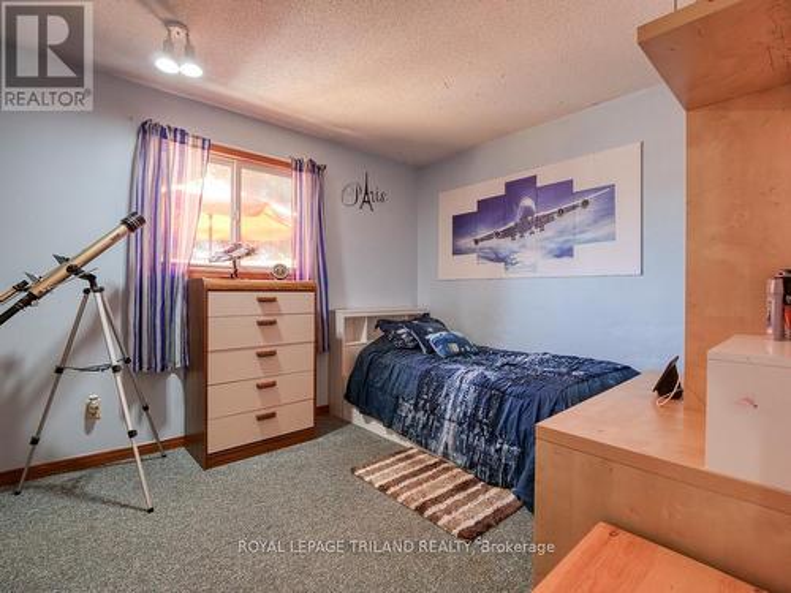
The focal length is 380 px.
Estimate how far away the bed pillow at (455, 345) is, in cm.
292.2
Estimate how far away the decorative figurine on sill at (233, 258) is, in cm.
264.6
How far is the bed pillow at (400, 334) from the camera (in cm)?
309.6
